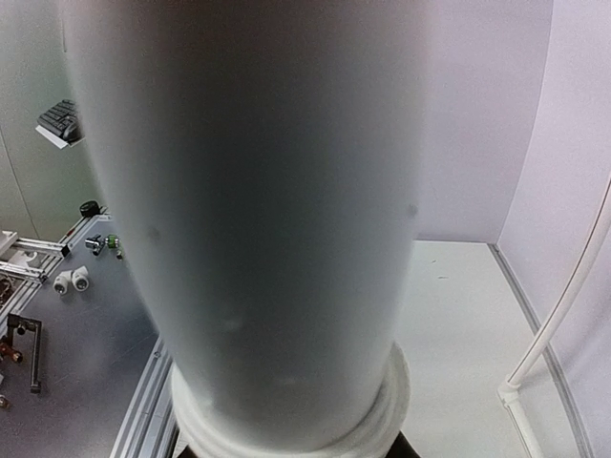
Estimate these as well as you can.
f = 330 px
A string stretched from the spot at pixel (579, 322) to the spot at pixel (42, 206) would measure 2.25 meters.
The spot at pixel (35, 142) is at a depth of 1.25 meters.
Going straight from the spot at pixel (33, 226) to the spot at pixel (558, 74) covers 2.43 meters.
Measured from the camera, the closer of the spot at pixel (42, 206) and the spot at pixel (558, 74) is the spot at pixel (558, 74).
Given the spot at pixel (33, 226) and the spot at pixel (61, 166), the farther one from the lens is the spot at pixel (33, 226).
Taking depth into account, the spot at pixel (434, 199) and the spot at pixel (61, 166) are 1.64 meters apart.
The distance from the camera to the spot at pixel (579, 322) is 0.48 meters.
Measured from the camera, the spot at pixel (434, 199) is 0.84 meters away.
